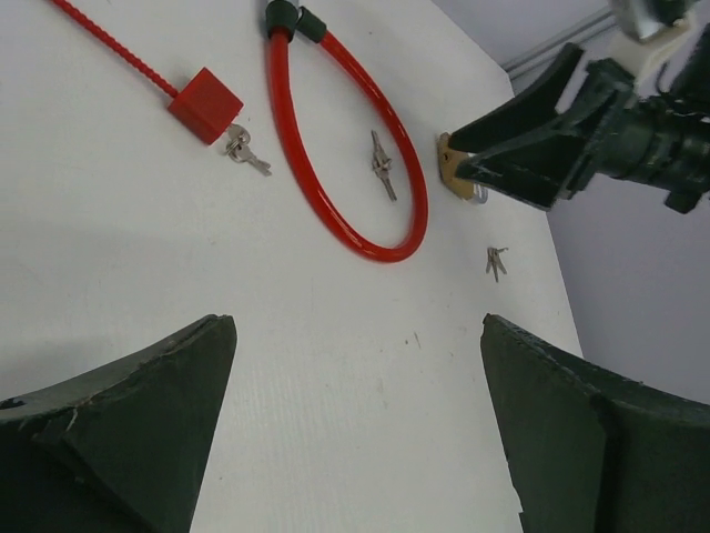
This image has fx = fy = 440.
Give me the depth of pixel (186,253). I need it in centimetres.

Approximately 23.5 centimetres

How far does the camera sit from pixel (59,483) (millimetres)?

Approximately 65 millimetres

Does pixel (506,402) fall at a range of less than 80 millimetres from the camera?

No

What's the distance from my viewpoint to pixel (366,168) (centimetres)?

Approximately 38.4 centimetres

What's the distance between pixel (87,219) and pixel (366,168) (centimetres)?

Approximately 23.7 centimetres

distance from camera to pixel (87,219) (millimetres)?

Approximately 201 millimetres

